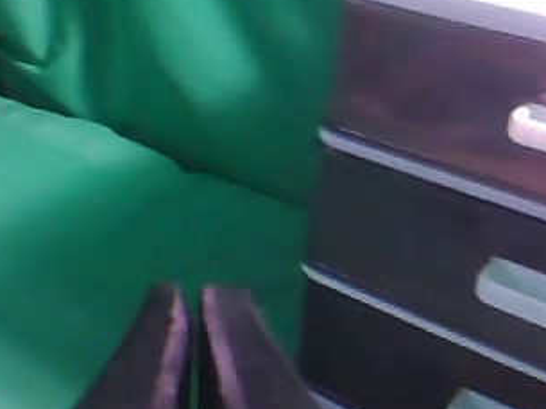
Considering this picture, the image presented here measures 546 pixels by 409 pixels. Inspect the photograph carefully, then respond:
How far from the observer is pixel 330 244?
564mm

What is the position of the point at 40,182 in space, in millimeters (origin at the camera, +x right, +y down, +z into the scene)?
(-230, -21, 858)

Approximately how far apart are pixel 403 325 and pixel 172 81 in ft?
1.367

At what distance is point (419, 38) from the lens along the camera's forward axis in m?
0.474

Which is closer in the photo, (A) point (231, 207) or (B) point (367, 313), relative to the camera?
(B) point (367, 313)

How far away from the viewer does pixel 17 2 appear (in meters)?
0.941

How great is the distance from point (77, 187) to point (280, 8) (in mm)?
265

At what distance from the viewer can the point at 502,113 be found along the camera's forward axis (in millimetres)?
466

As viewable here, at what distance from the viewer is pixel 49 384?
614 mm

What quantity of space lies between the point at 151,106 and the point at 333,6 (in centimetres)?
24.8

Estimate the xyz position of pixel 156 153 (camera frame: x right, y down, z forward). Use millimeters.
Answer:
(-124, -54, 936)

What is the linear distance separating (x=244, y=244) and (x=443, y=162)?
32.8cm

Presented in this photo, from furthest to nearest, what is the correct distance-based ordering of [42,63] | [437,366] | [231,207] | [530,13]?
1. [42,63]
2. [231,207]
3. [437,366]
4. [530,13]

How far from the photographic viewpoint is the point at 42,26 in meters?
0.955

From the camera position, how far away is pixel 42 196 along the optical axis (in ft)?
2.737

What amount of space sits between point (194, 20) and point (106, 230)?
0.220m

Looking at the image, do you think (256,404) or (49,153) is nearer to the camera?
(256,404)

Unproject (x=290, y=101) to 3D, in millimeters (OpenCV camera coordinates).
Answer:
(17, -96, 824)

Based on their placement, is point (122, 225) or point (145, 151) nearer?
point (122, 225)

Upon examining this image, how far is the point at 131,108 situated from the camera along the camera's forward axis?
0.931 m

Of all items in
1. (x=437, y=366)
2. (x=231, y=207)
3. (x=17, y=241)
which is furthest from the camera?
(x=231, y=207)

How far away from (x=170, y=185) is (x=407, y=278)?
387 mm

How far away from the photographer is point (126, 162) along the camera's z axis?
2.984 ft
